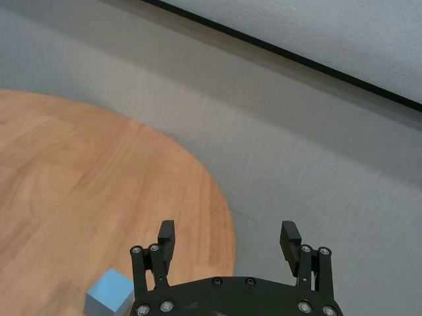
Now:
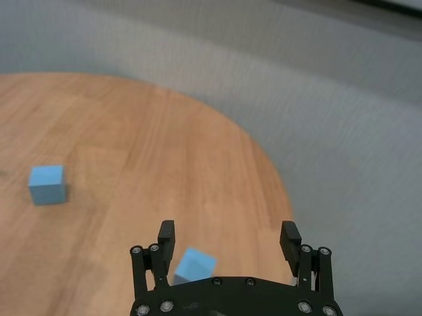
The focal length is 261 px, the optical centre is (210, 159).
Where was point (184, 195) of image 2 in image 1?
[128, 221]
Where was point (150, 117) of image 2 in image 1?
[116, 145]
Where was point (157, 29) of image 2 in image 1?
[139, 68]
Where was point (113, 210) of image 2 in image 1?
[48, 226]
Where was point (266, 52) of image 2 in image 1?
[234, 101]
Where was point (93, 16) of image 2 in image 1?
[83, 49]
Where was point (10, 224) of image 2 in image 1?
out of view
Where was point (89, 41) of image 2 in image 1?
[75, 71]
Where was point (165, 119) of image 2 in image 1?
[130, 149]
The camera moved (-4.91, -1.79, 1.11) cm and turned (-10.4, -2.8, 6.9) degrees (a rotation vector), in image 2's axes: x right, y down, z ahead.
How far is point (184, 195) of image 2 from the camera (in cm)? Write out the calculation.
In image 1: (128, 221)
Lens distortion: small
Corrected for the turn = (128, 221) rotated by (10.4, 2.8, -6.9) degrees = (149, 180)
Parallax in x = 149 − 184 = -35 px
Pixels from centre = 149 − 210 = -61 px
Depth = (focal length × move right − pixels from centre × move ahead) ÷ parallax = (261 × (-4.91) − (-61) × 1.11) ÷ (-35) = (-1281.51 − (-67.71)) ÷ (-35) = -1213.8 ÷ (-35) = 34.7 cm
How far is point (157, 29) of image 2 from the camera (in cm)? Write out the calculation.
In image 1: (139, 68)
Lens distortion: small
Corrected for the turn = (139, 68) rotated by (10.4, 2.8, -6.9) degrees = (133, 22)
Parallax in x = 133 − 157 = -24 px
Pixels from centre = 133 − 210 = -77 px
Depth = (focal length × move right − pixels from centre × move ahead) ÷ parallax = (261 × (-4.91) − (-77) × 1.11) ÷ (-24) = (-1281.51 − (-85.47)) ÷ (-24) = -1196.04 ÷ (-24) = 49.8 cm
